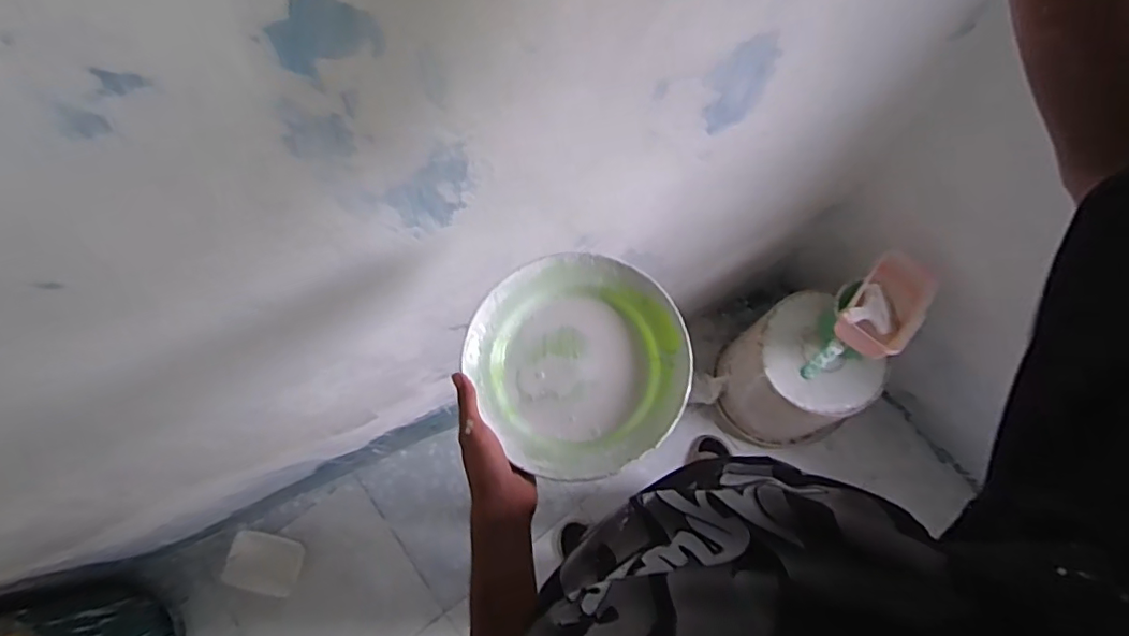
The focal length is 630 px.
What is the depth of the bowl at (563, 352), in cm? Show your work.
Edges: (460, 367), (694, 367)
True size: about 23.2 cm
Size in the image = 694 - 460 = 234 px
Depth = focal length * true size / size in the image = 630 * 23.2 / 234 = 62.5 cm
